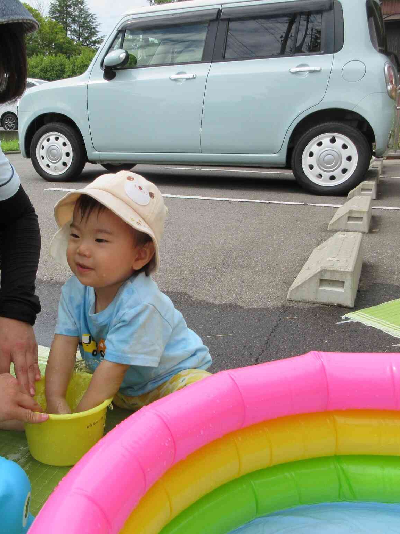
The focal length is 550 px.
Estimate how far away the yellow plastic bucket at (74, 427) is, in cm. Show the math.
Opposite edges: (74, 371), (73, 465)
Physical size ≈ 23.8 cm
Size in the image = sqrt((74 - 73)^2 + (465 - 371)^2) = 94 px
Depth = focal length * physical size / size in the image = 550 * 23.8 / 94 = 139.3 cm
